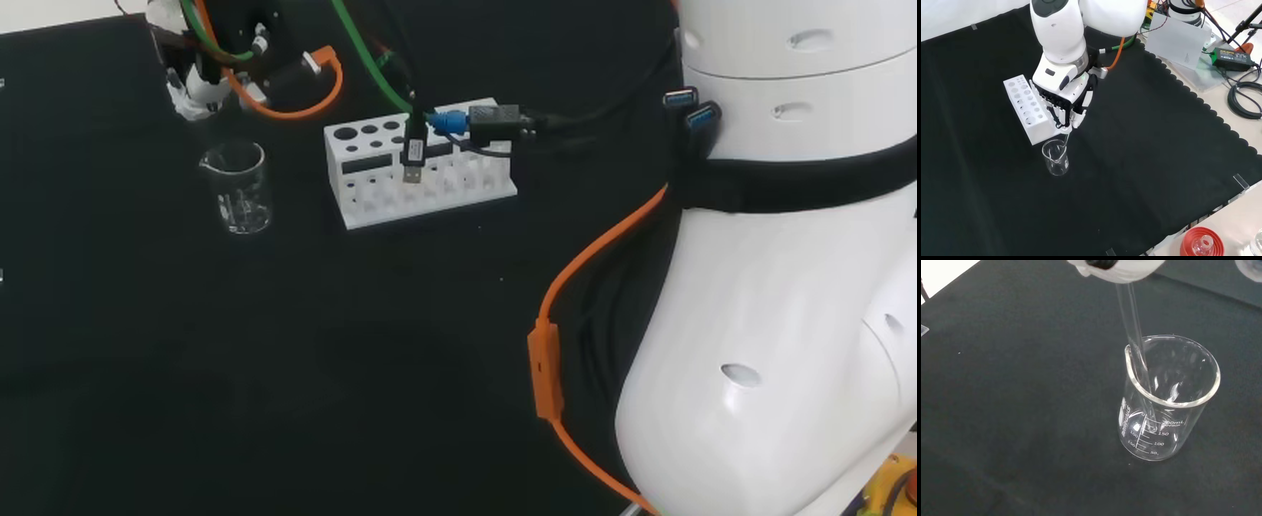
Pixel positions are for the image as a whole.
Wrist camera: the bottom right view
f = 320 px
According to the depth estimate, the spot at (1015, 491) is 28 centimetres from the camera.
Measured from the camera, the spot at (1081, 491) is 28 centimetres away.
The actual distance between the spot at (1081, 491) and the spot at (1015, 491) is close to 6 centimetres.
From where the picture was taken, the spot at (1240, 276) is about 48 centimetres away.
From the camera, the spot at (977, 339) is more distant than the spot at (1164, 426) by 14 centimetres.
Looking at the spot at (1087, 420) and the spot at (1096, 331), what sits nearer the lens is the spot at (1087, 420).
